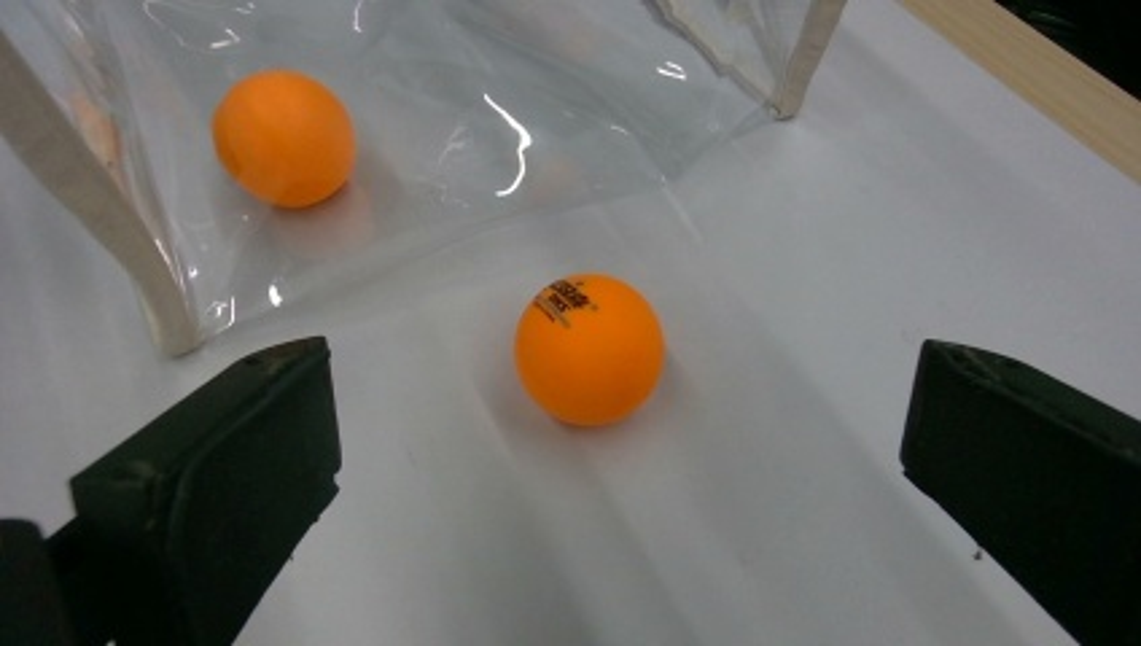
Input: Which side of the frame should the arm head for if it wants to touch the bagged ball at (x=283, y=135): left or right?
Output: left
Input: Which way would a fan aimed from the bagged ball at (x=283, y=135) at the printed orange ball at (x=587, y=351) push the air, left or right as seen by the camera?
Output: right
